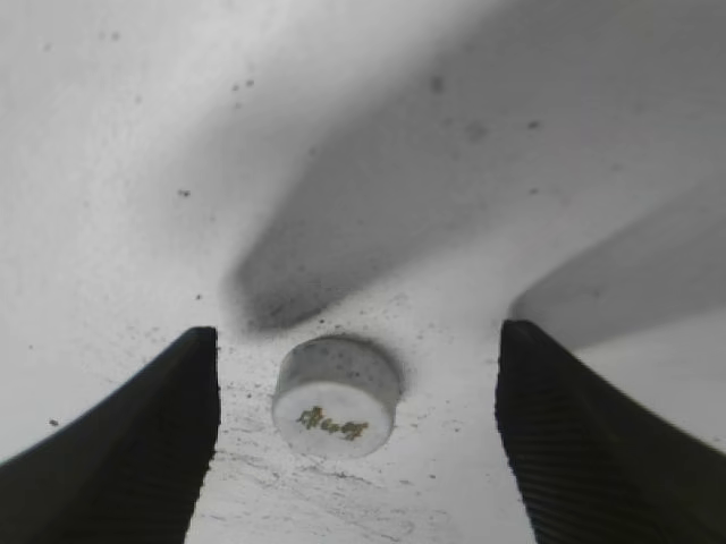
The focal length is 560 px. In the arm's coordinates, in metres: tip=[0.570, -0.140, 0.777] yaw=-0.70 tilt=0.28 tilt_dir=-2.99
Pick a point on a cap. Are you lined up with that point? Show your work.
Cap: pixel (337, 396)
Spot straight below the gripper: (361, 363)
Gap right in the image ≈ -0.005 m
Gap up in the image ≈ -0.007 m
Image right, in the arm's axes = (cos(yaw), sin(yaw)) = (cos(-0.70), sin(-0.70)) = (0.765, -0.644)
Image up, in the arm's axes = (-sin(yaw), cos(yaw)) = (0.644, 0.765)
Move = gap right * image right + gap up * image up = -0.005 * (0.765, -0.644) + (-0.007) * (0.644, 0.765) = (-0.008, -0.002) m
Target = tip + move = (0.570, -0.140) + (-0.008, -0.002) = (0.562, -0.142) m
Length of the move = sqrt((-0.008)^2 + (-0.002)^2) = 0.008 m
Lined up (within 0.02 m)? 0.008 < 0.02, so yes
